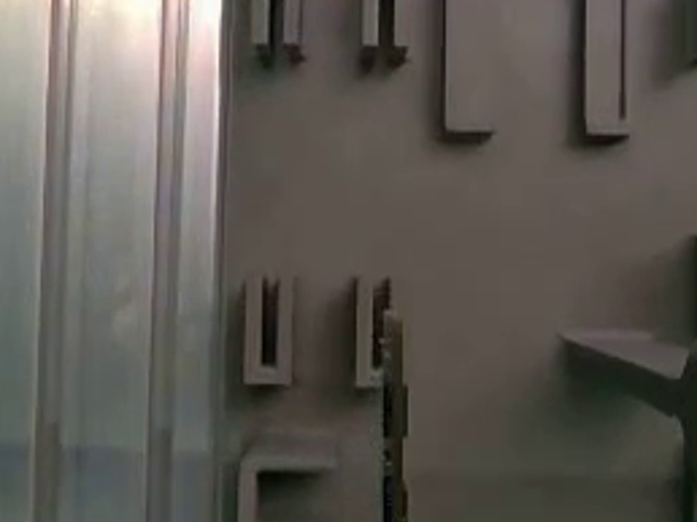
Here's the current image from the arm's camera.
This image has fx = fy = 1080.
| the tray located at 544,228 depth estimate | 37 centimeters. |
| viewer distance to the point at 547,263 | 37 centimeters. |
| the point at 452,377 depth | 37 centimeters. |
